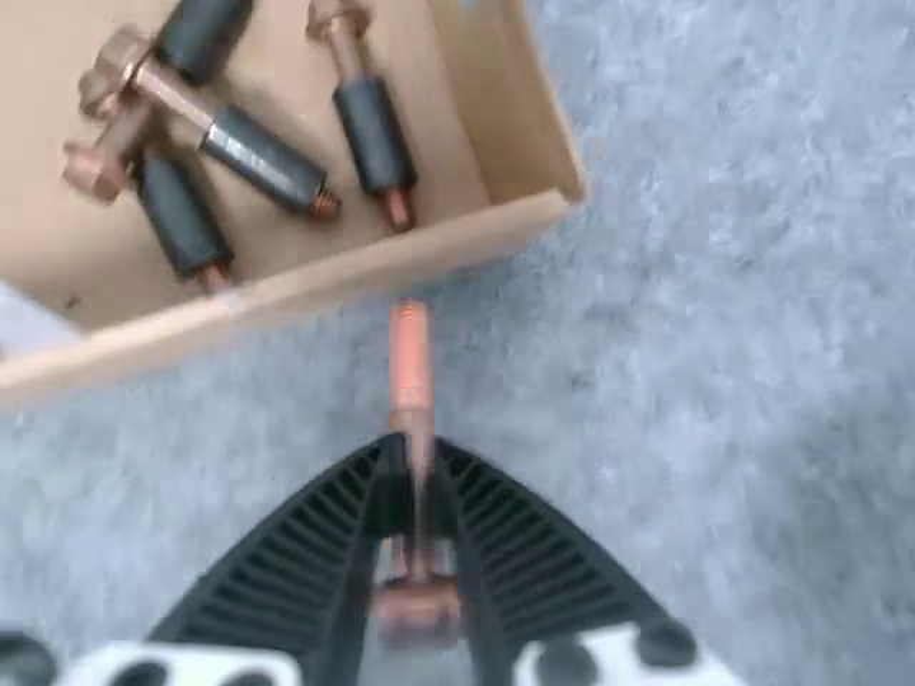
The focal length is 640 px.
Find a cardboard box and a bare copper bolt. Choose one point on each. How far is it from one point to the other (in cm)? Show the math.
Cardboard box: at (501, 170), depth ≈ 20.1 cm
Bare copper bolt: at (338, 22), depth ≈ 20.1 cm
Difference in the image plane ≈ 6.8 cm
Depth difference = 20.1 - 20.1 = 0.0 cm
Distance = √(difference in the image plane² + depth difference²) = √(6.8² + 0.0²) = 6.8 cm
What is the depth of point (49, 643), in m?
0.201
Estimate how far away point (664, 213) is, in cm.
22.7
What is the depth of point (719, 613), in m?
0.226
